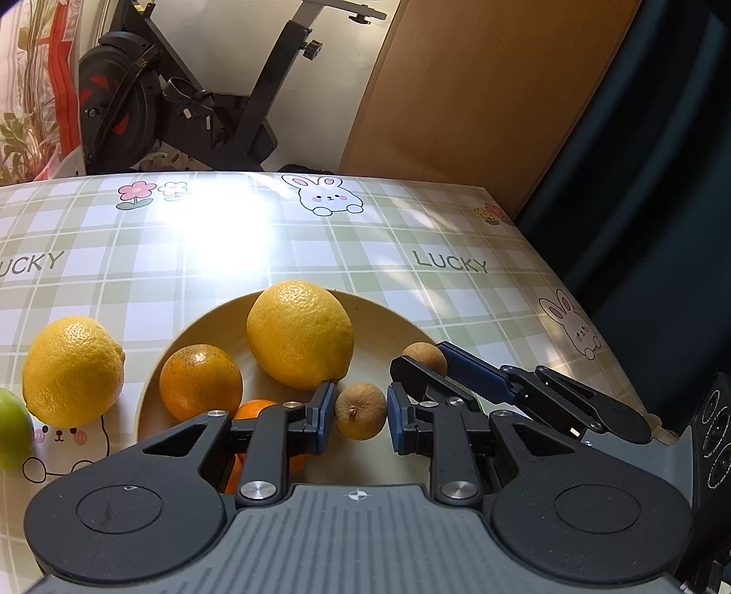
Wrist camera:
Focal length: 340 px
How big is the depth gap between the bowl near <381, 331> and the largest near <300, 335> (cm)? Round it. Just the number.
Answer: 6
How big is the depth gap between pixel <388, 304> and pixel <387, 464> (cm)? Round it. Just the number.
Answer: 8
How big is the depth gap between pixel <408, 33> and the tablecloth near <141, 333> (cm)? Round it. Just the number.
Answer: 16
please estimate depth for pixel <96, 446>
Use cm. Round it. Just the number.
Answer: 13
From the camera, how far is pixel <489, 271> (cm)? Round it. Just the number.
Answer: 33
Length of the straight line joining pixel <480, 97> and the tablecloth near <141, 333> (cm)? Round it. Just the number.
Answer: 48
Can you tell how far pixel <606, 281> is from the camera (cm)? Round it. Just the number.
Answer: 38
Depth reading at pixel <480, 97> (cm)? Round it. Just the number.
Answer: 39
